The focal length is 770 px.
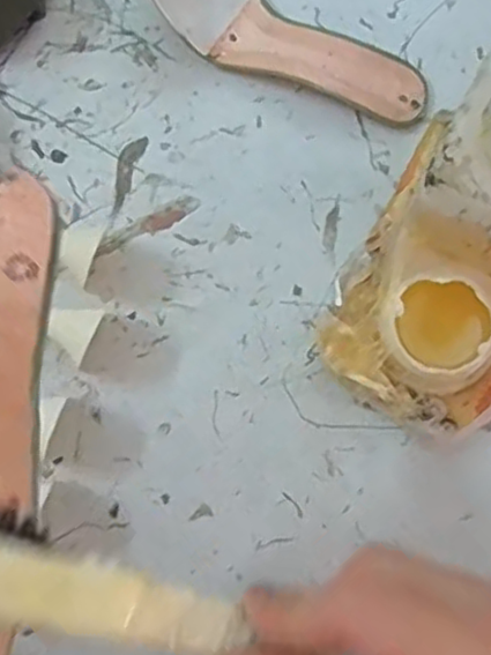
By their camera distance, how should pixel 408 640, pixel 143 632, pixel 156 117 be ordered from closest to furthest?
pixel 408 640 < pixel 143 632 < pixel 156 117

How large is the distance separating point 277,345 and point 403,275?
103 millimetres

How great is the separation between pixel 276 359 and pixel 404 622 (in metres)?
0.342

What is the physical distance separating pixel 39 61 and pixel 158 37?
9.3 centimetres

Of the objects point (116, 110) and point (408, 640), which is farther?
point (116, 110)

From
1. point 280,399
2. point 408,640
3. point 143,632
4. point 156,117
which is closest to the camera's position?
point 408,640

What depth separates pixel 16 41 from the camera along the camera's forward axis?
612mm

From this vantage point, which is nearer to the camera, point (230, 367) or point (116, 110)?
point (230, 367)

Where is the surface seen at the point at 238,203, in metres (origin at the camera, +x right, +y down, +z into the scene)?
(-0.004, -0.091, 0.567)

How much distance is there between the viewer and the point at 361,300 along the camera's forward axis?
1.759 ft

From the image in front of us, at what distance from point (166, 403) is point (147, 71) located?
0.260 meters

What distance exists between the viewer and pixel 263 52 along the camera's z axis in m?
0.583

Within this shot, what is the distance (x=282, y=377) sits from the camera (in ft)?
1.757

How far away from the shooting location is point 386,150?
0.572 meters

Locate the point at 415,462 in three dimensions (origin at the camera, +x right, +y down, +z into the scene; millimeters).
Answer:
(116, 92, 515)

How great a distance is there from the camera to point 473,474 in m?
0.510

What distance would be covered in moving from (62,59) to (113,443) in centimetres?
30.0

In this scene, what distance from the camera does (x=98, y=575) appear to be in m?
0.225

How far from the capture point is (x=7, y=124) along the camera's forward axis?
594mm

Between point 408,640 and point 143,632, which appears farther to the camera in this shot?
point 143,632

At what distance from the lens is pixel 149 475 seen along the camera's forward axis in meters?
0.525

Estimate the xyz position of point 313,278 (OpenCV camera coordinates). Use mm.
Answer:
(50, -35, 551)

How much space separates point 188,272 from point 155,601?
35.0cm
